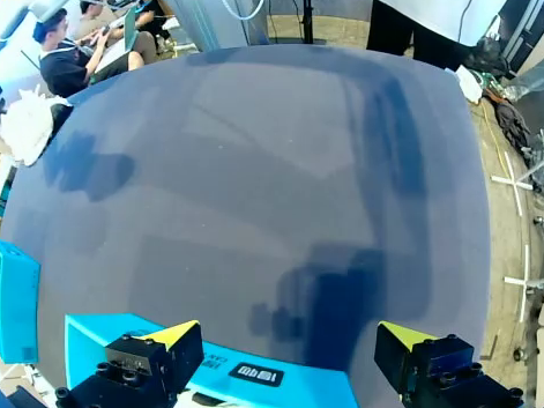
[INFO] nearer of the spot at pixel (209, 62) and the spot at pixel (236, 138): The spot at pixel (236, 138).
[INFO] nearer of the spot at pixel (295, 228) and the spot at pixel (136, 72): The spot at pixel (295, 228).
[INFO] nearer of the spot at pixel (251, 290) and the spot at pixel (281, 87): The spot at pixel (251, 290).
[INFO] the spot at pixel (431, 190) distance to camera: 13.1 inches.
